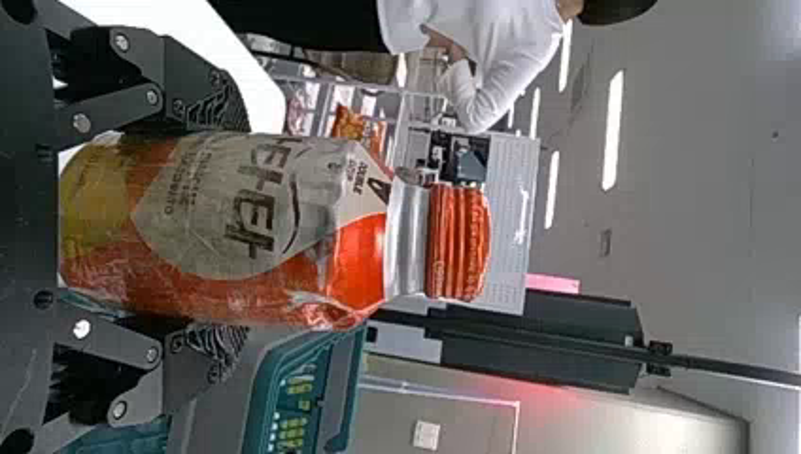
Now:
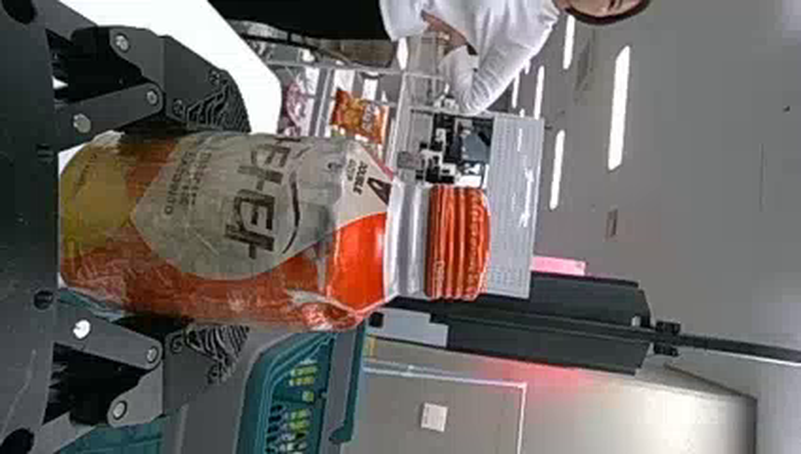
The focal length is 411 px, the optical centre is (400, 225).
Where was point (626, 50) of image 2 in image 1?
[619, 74]
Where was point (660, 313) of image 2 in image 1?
[652, 333]
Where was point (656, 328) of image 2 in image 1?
[649, 347]
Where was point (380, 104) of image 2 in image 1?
[379, 121]
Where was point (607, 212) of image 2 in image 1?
[600, 232]
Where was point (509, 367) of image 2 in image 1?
[502, 386]
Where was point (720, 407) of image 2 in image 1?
[715, 430]
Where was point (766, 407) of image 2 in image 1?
[759, 431]
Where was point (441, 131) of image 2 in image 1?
[437, 149]
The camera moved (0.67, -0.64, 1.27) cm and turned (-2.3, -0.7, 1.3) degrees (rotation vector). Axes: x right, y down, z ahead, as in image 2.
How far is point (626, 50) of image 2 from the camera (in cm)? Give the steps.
Same point in image 1: (619, 74)
Lens distortion: small
With the camera's turn undone = (619, 74) rotated by (2.3, 0.7, -1.3) degrees = (625, 49)
Disparity in x = 625 - 626 = -1 px, too small to triangulate
Depth: about 436.4 cm
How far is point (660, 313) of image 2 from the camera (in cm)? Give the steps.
Same point in image 1: (652, 333)
Lens distortion: small
With the camera's turn undone = (652, 333) rotated by (2.3, 0.7, -1.3) degrees = (659, 311)
Disparity in y = 311 - 313 = -2 px, too small to triangulate
Depth: about 295.9 cm
